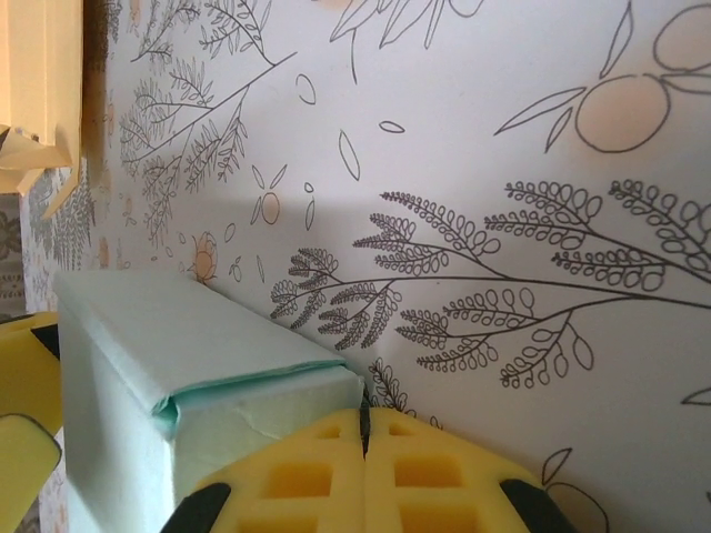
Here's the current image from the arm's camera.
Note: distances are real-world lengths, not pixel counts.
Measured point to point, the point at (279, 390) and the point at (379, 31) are seventy-six millimetres apart.
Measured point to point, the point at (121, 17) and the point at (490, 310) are two hundred thirty-eight millimetres apart.
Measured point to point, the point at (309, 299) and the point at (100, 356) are fifty-one millimetres apart.
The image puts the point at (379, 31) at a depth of ninety-one millimetres.
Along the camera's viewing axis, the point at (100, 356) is one hundred two millimetres out.
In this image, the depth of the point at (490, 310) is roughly seventy-six millimetres.
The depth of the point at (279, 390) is eighty-three millimetres.
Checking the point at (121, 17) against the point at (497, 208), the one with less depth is the point at (497, 208).
